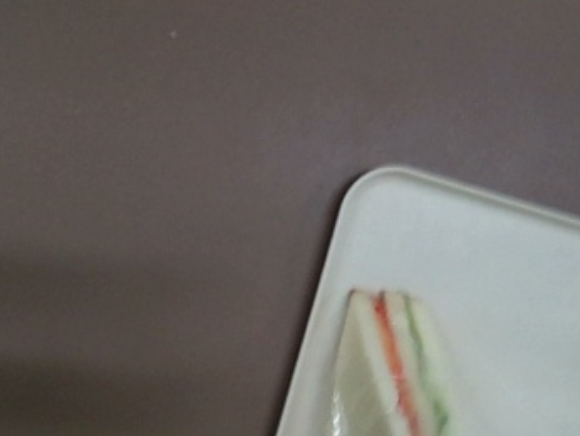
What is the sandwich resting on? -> The sandwich is on a white tray.
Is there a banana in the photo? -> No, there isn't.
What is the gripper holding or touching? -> Nothing; no gripper is in view.
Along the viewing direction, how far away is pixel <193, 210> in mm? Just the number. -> 397
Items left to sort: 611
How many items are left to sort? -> There are 611 items left to sort.
